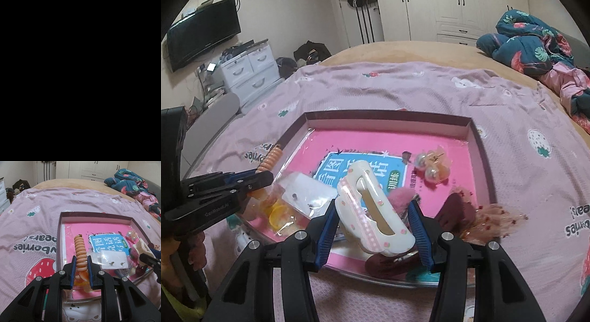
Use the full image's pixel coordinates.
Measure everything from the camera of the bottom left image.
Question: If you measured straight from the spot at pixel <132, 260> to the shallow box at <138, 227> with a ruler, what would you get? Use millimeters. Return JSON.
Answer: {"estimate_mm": 159}

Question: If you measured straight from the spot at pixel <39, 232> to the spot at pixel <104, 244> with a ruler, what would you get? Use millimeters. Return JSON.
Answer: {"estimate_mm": 183}

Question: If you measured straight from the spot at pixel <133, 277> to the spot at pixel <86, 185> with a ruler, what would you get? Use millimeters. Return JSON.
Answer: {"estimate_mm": 986}

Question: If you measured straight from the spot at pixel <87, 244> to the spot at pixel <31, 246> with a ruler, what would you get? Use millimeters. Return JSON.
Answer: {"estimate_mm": 148}

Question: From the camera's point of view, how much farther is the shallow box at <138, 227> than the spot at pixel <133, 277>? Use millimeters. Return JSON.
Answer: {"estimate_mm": 99}

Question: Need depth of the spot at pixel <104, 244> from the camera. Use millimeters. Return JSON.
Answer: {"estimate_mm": 201}

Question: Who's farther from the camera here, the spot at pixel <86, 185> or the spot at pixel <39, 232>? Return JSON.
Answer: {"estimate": "spot at pixel <86, 185>"}

